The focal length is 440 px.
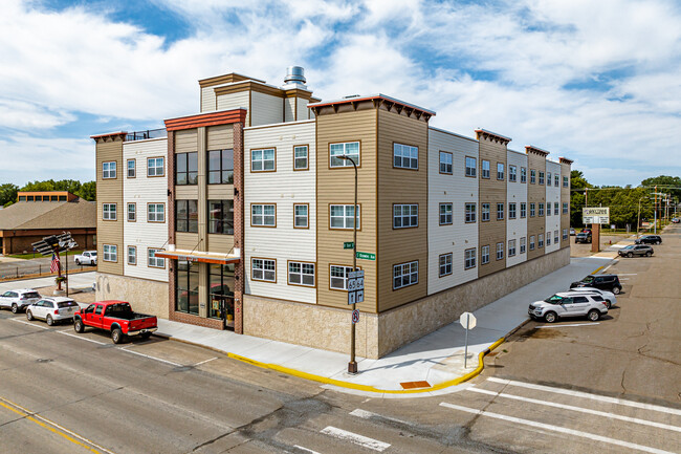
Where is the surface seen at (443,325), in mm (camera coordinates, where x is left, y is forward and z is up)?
(-6583, 27766, -6283)

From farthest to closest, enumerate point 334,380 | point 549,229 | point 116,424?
point 549,229
point 334,380
point 116,424

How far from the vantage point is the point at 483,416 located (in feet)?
50.9

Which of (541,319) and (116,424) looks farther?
(541,319)

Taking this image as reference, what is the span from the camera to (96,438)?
14.1 metres

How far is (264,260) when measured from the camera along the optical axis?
25.9 meters

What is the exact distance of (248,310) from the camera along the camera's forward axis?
26.3 meters

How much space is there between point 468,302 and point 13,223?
7211 cm

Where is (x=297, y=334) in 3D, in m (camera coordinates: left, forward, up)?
(2.44, 24.41, -6.05)

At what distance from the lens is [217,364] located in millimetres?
21703

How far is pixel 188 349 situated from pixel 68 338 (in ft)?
28.8

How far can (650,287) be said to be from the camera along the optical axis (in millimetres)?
38906

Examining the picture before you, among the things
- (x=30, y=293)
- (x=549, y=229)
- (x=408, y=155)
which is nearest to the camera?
(x=408, y=155)

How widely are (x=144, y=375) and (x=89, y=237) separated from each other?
210 feet

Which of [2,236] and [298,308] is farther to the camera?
[2,236]

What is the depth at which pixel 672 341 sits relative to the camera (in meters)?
23.6

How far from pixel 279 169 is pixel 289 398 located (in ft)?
42.4

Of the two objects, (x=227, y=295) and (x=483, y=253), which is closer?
(x=227, y=295)

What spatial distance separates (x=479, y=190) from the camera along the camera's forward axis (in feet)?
109

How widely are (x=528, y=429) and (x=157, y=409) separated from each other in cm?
1321

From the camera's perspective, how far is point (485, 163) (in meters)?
34.1

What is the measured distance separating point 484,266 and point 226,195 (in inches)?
788

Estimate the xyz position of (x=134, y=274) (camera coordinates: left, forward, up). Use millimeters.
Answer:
(15624, 33031, -3578)
